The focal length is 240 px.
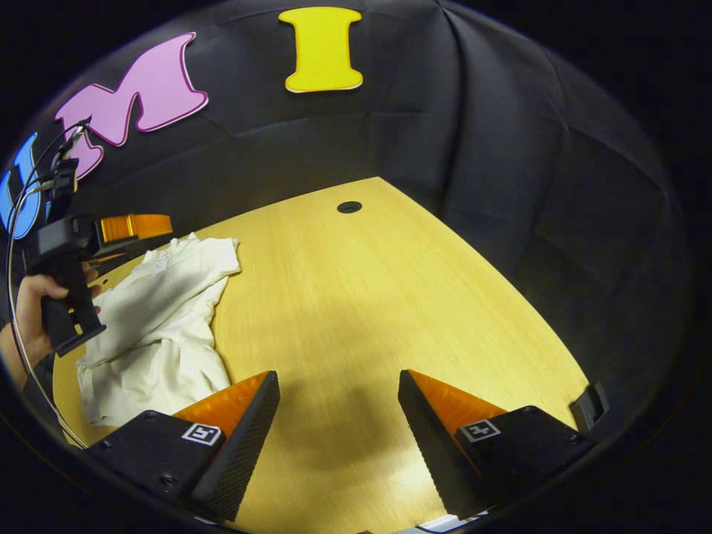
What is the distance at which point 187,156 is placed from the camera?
352 mm

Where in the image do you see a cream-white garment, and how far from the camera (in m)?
(164, 320), 0.293 m

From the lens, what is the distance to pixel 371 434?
18.0 cm

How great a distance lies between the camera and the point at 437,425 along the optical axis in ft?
0.257

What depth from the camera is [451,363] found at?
0.752ft

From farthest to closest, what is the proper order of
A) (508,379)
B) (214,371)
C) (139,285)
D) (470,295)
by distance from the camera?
(139,285) → (470,295) → (214,371) → (508,379)

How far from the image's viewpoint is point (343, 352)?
25.8 cm

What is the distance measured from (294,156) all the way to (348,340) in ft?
1.488

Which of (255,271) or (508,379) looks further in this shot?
(255,271)

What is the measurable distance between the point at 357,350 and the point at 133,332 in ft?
1.265

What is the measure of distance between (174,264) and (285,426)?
0.437m

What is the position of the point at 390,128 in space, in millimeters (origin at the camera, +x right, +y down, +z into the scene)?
(97, -389, 497)

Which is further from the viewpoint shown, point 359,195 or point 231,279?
point 359,195

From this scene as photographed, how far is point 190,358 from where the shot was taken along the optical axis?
23.7 centimetres

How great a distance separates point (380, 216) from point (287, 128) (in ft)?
0.963

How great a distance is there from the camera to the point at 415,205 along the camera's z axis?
482 millimetres

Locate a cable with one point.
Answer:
(10,268)

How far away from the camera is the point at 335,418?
19.7 cm

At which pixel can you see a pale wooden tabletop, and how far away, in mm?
(372, 311), 298 mm

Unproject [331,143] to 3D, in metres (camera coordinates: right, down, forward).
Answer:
(-0.049, -0.326, 0.484)
